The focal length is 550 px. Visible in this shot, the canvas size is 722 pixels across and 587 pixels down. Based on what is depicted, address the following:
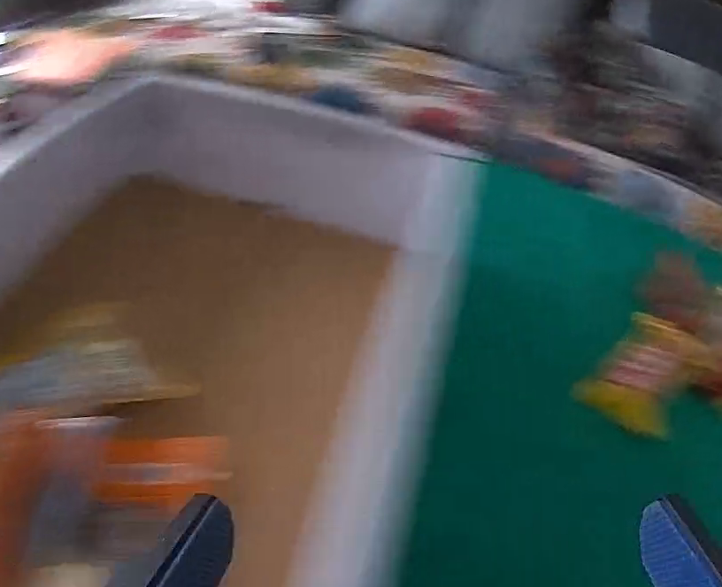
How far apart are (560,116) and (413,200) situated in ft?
2.380

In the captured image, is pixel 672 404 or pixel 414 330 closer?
pixel 414 330

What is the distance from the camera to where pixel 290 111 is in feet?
1.437

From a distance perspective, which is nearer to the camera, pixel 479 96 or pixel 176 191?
pixel 176 191

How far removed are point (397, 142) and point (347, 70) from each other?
68.1 cm

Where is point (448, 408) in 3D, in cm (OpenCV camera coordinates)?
(5.8, 7.7, 35.8)

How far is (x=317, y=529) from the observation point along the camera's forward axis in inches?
10.88

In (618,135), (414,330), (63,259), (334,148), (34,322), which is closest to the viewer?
(414,330)

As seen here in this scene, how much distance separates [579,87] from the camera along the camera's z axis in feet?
3.376

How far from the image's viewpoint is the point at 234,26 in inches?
43.65

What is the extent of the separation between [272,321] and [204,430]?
0.102 meters

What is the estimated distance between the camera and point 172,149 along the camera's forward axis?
0.478 m

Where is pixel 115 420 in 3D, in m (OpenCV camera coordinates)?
(-0.150, 0.072, 0.299)

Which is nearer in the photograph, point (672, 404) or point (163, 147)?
point (672, 404)

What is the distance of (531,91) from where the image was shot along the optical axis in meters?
1.180

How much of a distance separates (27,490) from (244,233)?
0.275 m

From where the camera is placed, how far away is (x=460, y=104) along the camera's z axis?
998mm

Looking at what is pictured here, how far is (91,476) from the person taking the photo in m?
0.259

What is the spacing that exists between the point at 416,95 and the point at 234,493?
2.867 ft

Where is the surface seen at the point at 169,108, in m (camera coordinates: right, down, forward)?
(-0.178, -0.170, 0.459)

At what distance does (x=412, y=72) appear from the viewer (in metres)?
1.094

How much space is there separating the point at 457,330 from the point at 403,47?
103.3 cm

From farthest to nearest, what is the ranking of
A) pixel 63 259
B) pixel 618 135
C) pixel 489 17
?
pixel 489 17 > pixel 618 135 > pixel 63 259
